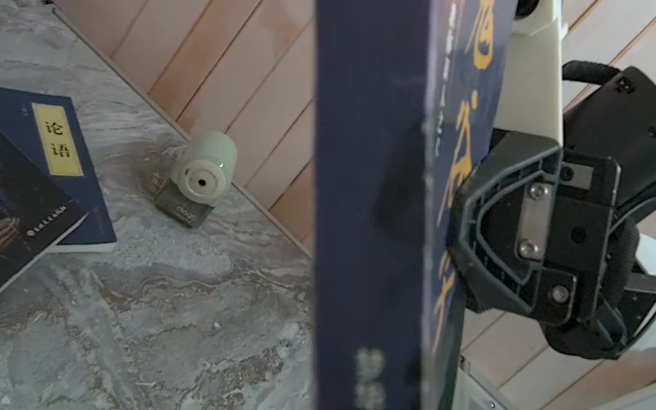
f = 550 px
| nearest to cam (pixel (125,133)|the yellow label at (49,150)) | The yellow label at (49,150). |
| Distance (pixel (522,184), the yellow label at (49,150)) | 48 cm. |
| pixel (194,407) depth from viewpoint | 49 cm. |
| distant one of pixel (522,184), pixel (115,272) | Pixel (115,272). |
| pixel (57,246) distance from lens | 49 cm. |
